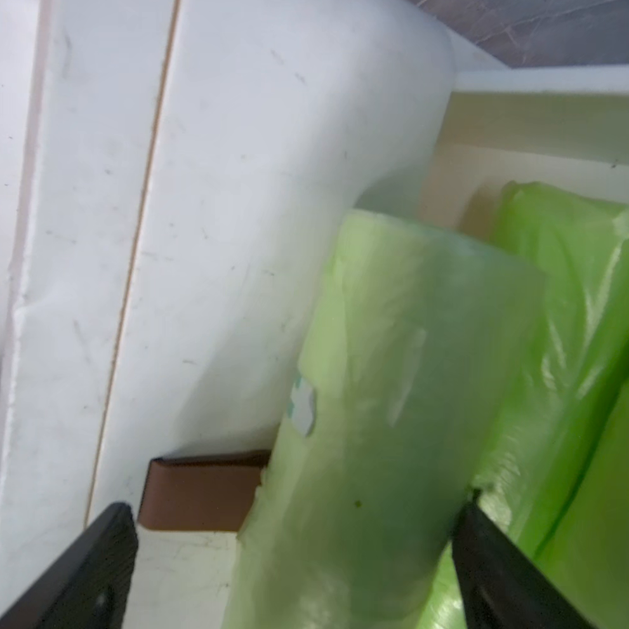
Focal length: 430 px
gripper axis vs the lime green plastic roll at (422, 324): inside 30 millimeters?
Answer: no
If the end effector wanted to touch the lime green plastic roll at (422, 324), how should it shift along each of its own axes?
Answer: right by 25 millimeters, up by 45 millimeters and forward by 7 millimeters
